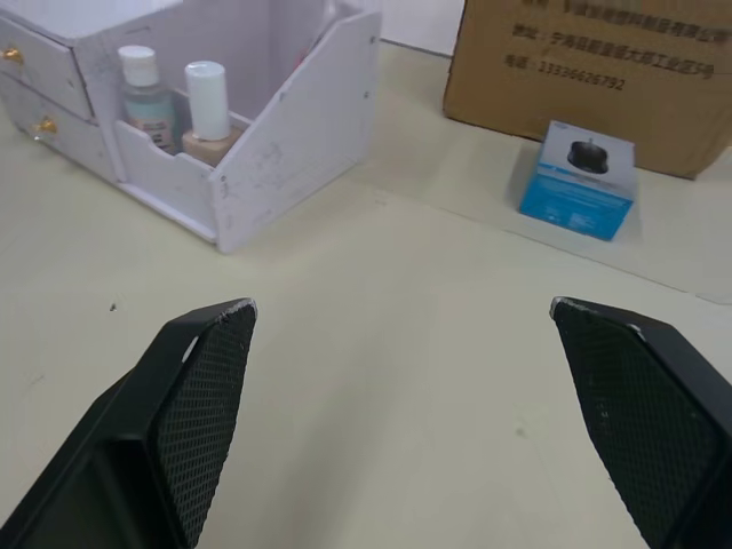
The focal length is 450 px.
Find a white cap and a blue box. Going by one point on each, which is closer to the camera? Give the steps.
White cap: at (207, 96), depth ~ 27.2 cm
Blue box: at (583, 188), depth ~ 36.7 cm
Compare the depths: 27.2 < 36.7
Answer: white cap
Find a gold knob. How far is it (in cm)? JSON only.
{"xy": [47, 126], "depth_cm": 35.1}
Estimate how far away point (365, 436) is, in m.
0.238
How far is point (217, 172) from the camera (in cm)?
28.2
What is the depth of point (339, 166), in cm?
41.0
